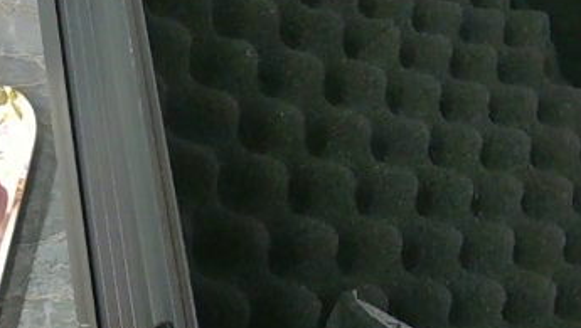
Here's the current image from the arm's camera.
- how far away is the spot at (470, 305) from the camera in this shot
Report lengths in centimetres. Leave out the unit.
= 20.4
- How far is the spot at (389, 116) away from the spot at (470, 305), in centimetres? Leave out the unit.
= 5.4
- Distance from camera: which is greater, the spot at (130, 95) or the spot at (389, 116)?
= spot at (389, 116)
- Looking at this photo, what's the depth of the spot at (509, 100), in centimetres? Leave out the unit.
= 26.3
